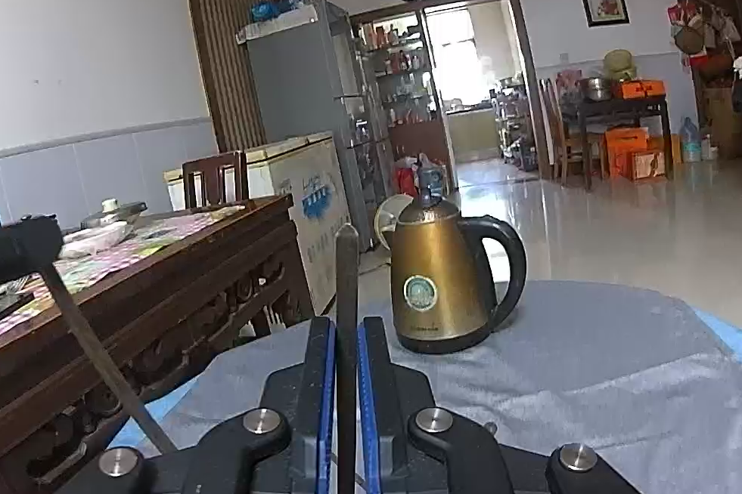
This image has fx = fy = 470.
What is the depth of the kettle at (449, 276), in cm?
68.9
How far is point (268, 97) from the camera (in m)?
3.248
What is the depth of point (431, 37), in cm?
465.0
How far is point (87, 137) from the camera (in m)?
1.774
